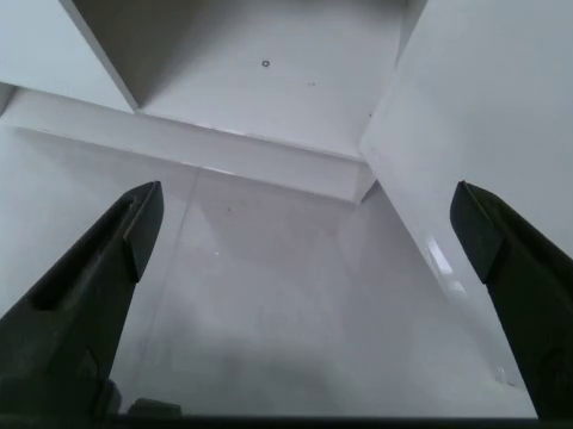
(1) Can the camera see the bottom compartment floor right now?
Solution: Yep.
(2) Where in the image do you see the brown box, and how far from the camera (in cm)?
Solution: Can't see any brown box.
